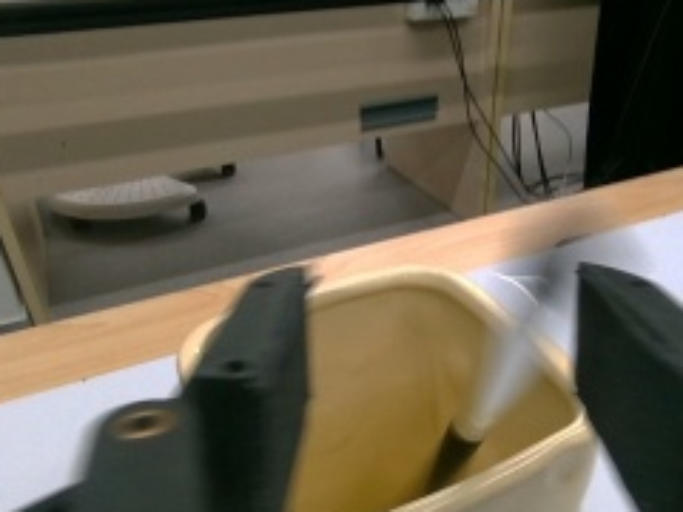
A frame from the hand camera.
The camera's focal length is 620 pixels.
<question>Looking at this photo, what's the depth of the point at (359, 69)?
A: 1.40 m
B: 6.08 m
C: 2.91 m
D: 0.67 m</question>
<answer>A: 1.40 m</answer>
<question>what depth is the point at (550, 473) at
A: 0.04 m
B: 0.12 m
C: 0.07 m</question>
<answer>B: 0.12 m</answer>
<question>Judging by depth only, is the wooden cabinet located at (396, 115) nearer to the viewer than the point at (92, 46)?
A: Yes
B: No</question>
<answer>B: No</answer>
<question>How far apart, point to point, are the point at (445, 109) and the point at (138, 251)?
A: 0.89 m
B: 0.43 m
C: 0.30 m
D: 0.62 m</question>
<answer>A: 0.89 m</answer>
